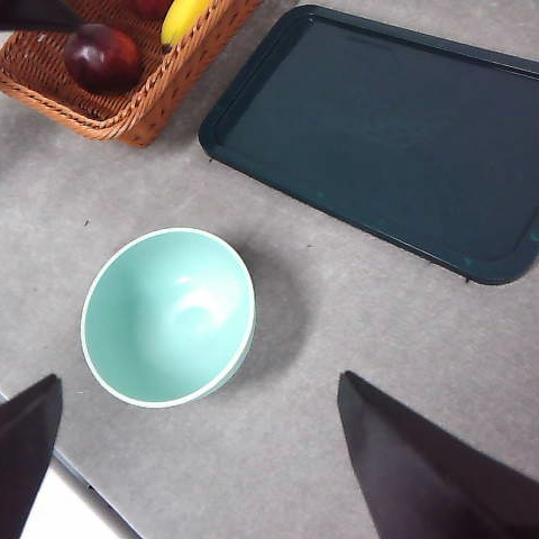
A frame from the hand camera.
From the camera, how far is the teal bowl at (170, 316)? 38.0 cm.
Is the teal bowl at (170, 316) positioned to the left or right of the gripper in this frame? Left.
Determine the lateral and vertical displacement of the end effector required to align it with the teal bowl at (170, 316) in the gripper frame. Left: 2.3 cm, down: 9.9 cm.
